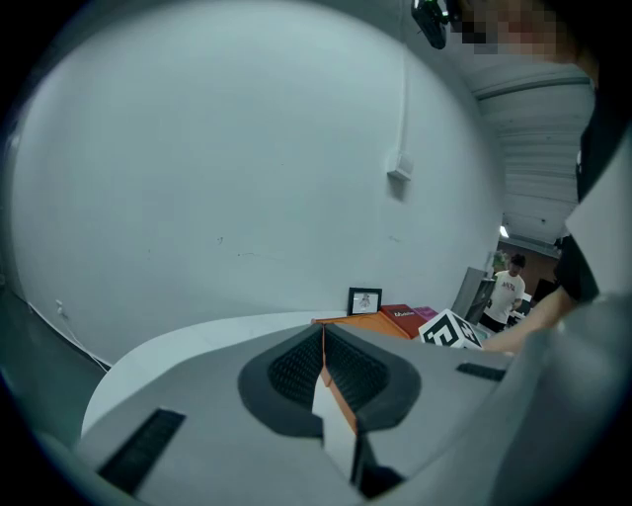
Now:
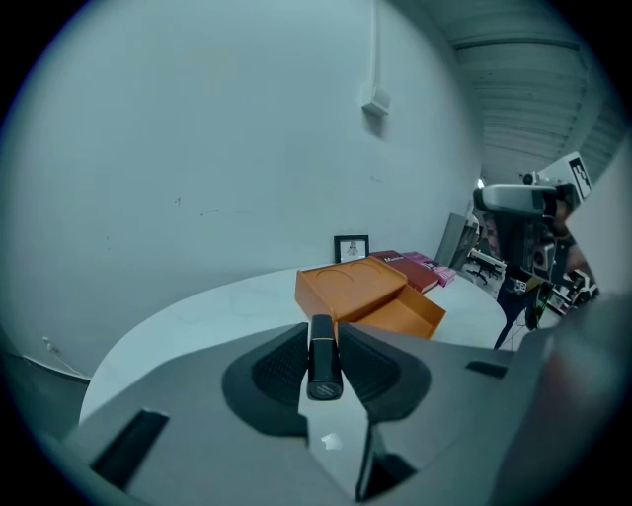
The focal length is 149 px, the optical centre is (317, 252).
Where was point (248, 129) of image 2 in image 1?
[289, 191]
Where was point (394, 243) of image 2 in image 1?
[406, 298]
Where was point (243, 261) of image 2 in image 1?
[266, 298]
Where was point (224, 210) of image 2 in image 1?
[259, 254]
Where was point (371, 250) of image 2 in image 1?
[383, 304]
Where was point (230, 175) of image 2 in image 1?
[269, 227]
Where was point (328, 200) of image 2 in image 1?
[348, 256]
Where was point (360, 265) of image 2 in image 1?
[369, 319]
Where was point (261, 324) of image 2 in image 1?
hidden
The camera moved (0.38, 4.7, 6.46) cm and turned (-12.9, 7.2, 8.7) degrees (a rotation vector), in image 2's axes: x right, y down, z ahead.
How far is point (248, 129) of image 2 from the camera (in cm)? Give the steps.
In image 1: (289, 191)
Lens distortion: too large to triangulate
Depth: about 26.9 cm
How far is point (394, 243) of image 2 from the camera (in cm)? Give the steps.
In image 1: (406, 298)
Lens distortion: too large to triangulate
Depth: about 67.8 cm
